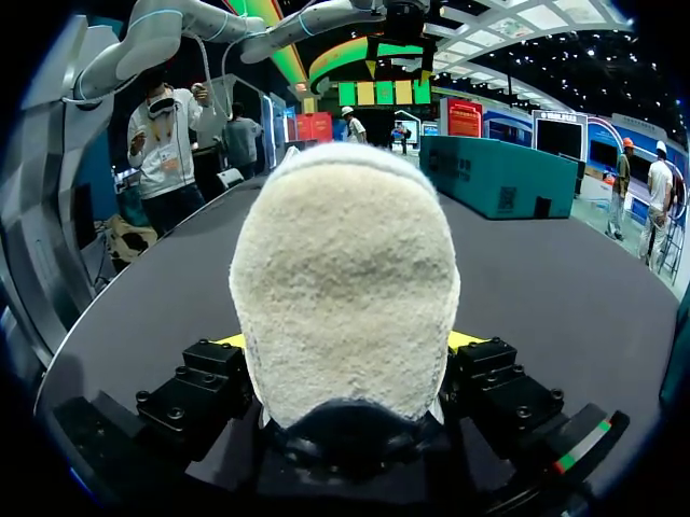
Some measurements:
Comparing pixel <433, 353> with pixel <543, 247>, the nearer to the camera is pixel <433, 353>.
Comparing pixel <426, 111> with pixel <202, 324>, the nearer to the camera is pixel <202, 324>.
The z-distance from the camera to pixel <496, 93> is 4.66 m.
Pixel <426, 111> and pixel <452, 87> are 1.79 m apart.
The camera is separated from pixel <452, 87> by 4.97 m.
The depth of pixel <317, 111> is 5.31 m.
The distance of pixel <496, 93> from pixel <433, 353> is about 7.94 m.
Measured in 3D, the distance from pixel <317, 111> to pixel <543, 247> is 6.36 m.
